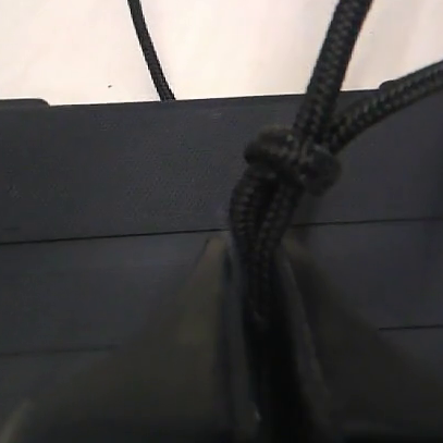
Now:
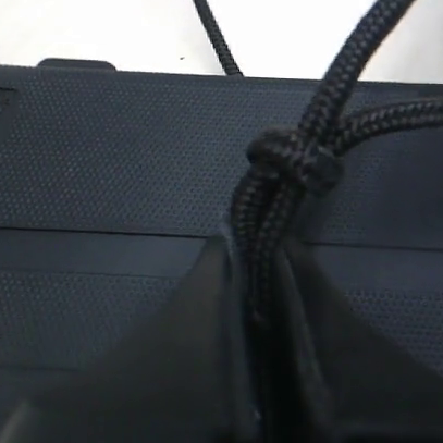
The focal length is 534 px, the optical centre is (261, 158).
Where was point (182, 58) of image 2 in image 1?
[110, 86]
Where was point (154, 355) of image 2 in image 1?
on the gripper
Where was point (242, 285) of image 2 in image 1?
on the gripper
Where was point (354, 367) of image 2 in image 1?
on the gripper
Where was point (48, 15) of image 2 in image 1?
out of view
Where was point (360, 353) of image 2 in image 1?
on the gripper
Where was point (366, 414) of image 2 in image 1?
on the gripper
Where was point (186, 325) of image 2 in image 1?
on the gripper
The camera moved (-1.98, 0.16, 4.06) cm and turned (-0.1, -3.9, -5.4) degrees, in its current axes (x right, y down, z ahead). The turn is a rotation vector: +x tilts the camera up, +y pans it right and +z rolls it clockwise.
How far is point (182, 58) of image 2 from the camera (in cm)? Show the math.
Same point in image 1: (110, 86)
Lens distortion: small
With the camera's turn undone = (110, 86) rotated by (0.1, 3.9, 5.4) degrees = (156, 74)
Parallax in x = 156 - 182 = -26 px
Pixels from centre = 156 - 261 = -105 px
Depth = (focal length * move right - pixels from centre * move ahead) / parallax = (534 * (-1.98) - (-105) * 4.06) / (-26) = (-1057.32 - (-426.3)) / (-26) = -631.02 / (-26) = 24.3 cm
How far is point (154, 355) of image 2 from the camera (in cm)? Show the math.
Same point in image 1: it moves with the camera, so can't triangulate
Depth ≈ 6.8 cm
